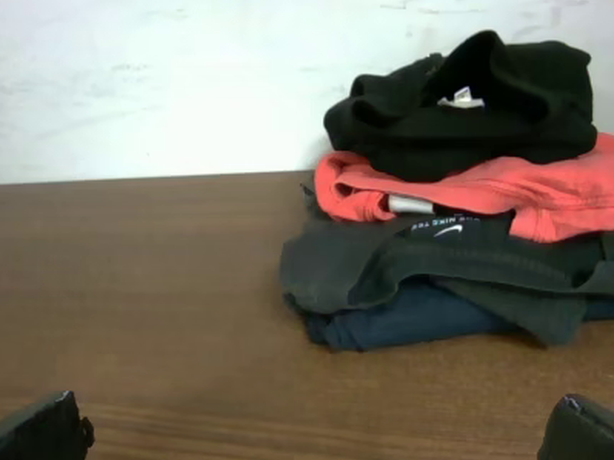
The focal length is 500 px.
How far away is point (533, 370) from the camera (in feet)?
1.04

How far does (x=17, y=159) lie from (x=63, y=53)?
0.19 m

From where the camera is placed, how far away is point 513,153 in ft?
1.10

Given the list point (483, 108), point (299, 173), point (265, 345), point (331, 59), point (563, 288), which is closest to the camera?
point (563, 288)

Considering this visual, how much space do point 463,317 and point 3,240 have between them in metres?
0.51

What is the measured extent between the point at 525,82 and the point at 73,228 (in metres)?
0.49

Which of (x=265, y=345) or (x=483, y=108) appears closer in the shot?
(x=483, y=108)

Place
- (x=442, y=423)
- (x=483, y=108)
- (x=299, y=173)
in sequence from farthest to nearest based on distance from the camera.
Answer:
1. (x=299, y=173)
2. (x=483, y=108)
3. (x=442, y=423)

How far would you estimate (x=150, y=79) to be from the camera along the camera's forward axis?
24.23 inches

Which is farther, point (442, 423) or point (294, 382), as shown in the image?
point (294, 382)

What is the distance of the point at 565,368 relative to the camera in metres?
0.31

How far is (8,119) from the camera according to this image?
677 millimetres

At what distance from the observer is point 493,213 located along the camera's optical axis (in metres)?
0.33

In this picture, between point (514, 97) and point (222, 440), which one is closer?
point (222, 440)

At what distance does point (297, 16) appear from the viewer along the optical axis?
0.55m

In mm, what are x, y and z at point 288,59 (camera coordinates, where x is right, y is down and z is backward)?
(-21, -196, -575)

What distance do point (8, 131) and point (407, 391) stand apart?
2.124ft

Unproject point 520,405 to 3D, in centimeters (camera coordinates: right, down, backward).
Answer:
(12.8, 10.5, -29.4)

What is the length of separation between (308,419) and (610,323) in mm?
220

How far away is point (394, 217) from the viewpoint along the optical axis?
1.162ft

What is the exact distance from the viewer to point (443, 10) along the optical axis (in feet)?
1.71

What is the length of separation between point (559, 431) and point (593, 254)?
0.28m

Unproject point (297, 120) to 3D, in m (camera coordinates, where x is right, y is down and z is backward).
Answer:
(-0.011, -0.133, -0.612)
